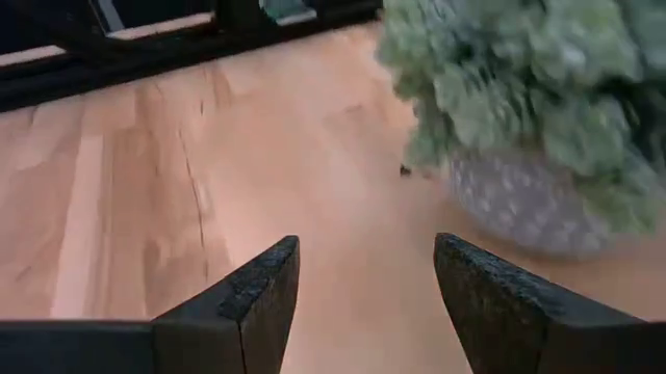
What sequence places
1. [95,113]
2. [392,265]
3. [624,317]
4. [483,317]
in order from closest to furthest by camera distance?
1. [624,317]
2. [483,317]
3. [392,265]
4. [95,113]

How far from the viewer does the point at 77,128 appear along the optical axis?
11.73 inches

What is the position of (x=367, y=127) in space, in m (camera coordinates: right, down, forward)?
(0.025, -0.047, 0.260)

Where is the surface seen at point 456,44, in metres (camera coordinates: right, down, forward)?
(0.042, -0.050, 0.116)

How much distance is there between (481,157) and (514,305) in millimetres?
82

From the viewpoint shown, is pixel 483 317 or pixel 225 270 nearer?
pixel 483 317

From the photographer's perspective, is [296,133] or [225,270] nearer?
[225,270]

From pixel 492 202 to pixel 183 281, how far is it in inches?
6.10

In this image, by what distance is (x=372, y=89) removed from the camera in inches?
11.90

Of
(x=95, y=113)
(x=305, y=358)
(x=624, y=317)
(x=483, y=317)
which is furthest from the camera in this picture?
(x=95, y=113)

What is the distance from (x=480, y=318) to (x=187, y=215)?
180mm

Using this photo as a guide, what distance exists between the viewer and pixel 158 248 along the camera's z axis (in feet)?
0.624

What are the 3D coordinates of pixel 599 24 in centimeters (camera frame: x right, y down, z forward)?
(7.4, -4.6, 9.4)

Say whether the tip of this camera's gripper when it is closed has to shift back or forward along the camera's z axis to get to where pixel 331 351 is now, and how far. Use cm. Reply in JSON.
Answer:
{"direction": "forward", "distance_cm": 3.3}

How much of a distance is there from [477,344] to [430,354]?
0.065 metres

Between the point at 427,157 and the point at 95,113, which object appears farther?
the point at 95,113

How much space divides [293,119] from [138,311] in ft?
0.568

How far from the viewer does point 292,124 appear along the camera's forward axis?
0.272m

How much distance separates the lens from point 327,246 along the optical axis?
18.2 cm

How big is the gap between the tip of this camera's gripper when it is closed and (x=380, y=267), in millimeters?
65

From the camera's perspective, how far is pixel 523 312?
6.4 cm

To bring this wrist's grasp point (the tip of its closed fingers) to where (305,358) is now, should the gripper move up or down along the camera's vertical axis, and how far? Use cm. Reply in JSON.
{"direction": "down", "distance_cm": 5.3}

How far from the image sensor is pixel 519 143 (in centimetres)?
11.9

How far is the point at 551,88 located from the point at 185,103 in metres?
0.298

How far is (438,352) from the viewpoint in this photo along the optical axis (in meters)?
0.138

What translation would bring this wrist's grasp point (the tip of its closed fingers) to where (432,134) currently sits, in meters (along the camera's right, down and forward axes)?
(0.028, -0.040, 0.025)

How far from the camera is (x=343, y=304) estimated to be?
15.7 cm
